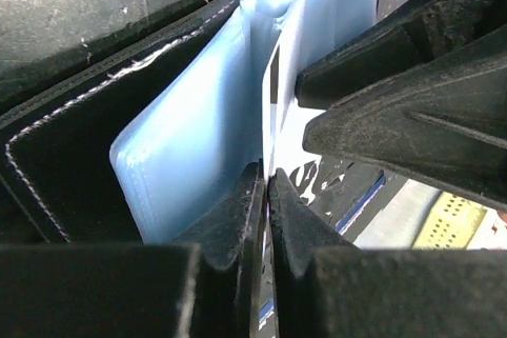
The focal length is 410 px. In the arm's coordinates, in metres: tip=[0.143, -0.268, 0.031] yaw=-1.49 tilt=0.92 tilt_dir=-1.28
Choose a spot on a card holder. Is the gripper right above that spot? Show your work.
Card holder: at (48, 145)
Spot straight below the gripper: (228, 151)
Error right in the picture ≈ -0.056 m
Error up in the picture ≈ 0.047 m
Picture right, in the arm's axes = (cos(yaw), sin(yaw)) = (cos(-1.49), sin(-1.49)) = (0.081, -0.997)
Picture up, in the arm's axes = (-sin(yaw), cos(yaw)) = (0.997, 0.081)
Move = error right * picture right + error up * picture up = -0.056 * (0.081, -0.997) + 0.047 * (0.997, 0.081) = (0.042, 0.060) m
Goal = tip + move = (0.143, -0.268) + (0.042, 0.060) = (0.185, -0.208) m
Length of the move = sqrt(0.042^2 + 0.060^2) = 0.073 m
Lined up (within 0.02 m)? 0.073 >= 0.02, so no
